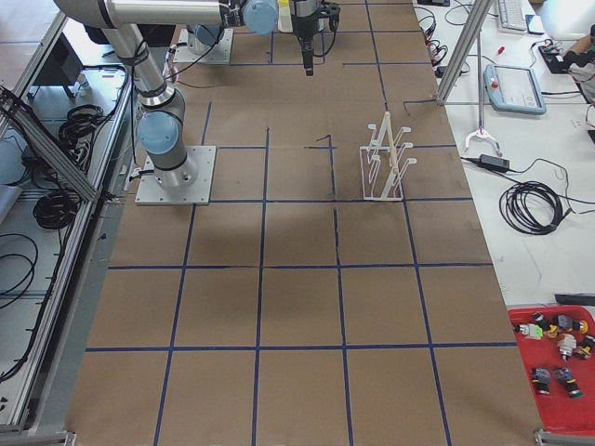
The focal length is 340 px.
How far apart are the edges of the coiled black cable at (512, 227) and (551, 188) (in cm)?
23.2
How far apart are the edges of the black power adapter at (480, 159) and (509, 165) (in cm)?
11.4
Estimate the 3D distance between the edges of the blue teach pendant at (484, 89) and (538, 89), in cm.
23.2
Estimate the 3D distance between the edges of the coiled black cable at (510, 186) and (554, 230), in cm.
20.9
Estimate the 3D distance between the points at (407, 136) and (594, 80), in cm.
123.9
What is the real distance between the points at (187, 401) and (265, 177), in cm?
73.5
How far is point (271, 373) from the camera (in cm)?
91.4
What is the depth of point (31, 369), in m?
1.533
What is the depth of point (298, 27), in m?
0.907
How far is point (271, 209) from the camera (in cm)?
116.6
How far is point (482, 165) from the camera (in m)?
1.326
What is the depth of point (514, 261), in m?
1.147
